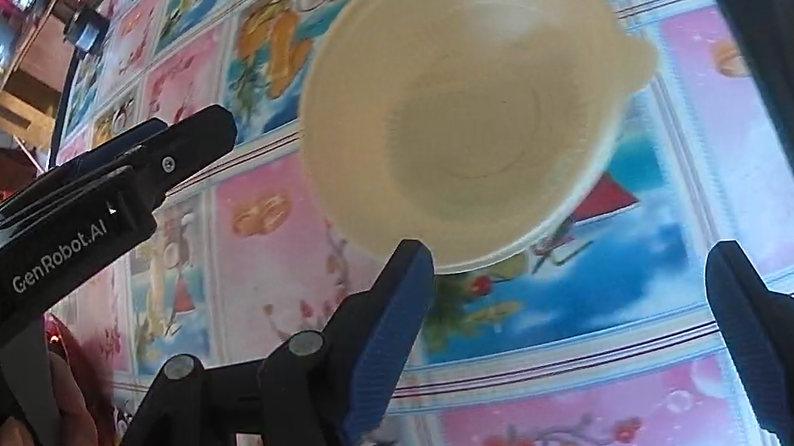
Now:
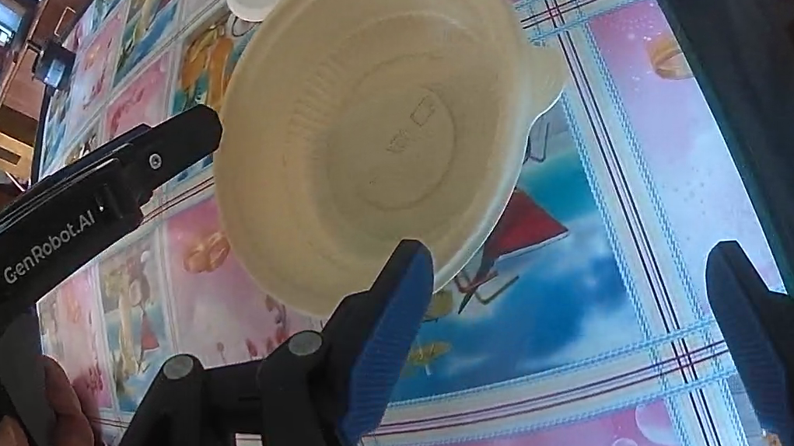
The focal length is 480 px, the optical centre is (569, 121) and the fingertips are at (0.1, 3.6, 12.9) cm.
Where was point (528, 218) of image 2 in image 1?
[602, 189]
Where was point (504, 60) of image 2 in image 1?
[596, 51]
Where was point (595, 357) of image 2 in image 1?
[656, 316]
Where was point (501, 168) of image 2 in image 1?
[591, 146]
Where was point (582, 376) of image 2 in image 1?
[643, 332]
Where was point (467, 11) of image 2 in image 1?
[561, 5]
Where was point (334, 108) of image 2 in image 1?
[419, 83]
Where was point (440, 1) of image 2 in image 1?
out of view
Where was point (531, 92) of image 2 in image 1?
[622, 81]
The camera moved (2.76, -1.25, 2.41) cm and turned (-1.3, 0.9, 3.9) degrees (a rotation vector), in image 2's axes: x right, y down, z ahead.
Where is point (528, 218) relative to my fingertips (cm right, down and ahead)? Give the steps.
In image 1: (602, 189)
Lens distortion: small
Without the rotation = (602, 189) rotated by (1.3, -0.9, -3.9) degrees = (599, 176)
Shift in x = 599 - 528 = 71 px
Pixels from centre = 599 - 569 = 30 px
Depth = (focal length * move right - pixels from centre * move ahead) / shift = (480 * 2.76 - 30 * 2.41) / 71 = (1324.8 - 72.3) / 71 = 1252.5 / 71 = 17.6 cm
Right of the camera = (x - centre x) * depth / focal length = (528 - 569) * 17.6 / 480 = -1.5 cm
Down from the camera = (y - centre y) * depth / focal length = (218 - 121) * 17.6 / 480 = 3.6 cm
From the fingertips = (right, down, depth) - fingertips = (-1.5, 3.6, 17.6) - (0.1, 3.6, 12.9) = (-1.6, 0.0, 4.7) cm
Would closing now pinch that exact spot? no
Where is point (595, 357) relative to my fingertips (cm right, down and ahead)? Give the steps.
In image 1: (656, 316)
Lens distortion: too large to triangulate
Depth ~ 15.1 cm
Right of the camera ~ 0.9 cm
Down from the camera ~ 8.1 cm
From the fingertips = (right, down, depth) - fingertips = (0.9, 8.1, 15.1) - (0.1, 3.6, 12.9) = (0.8, 4.5, 2.2) cm
Would closing now pinch that exact spot? no
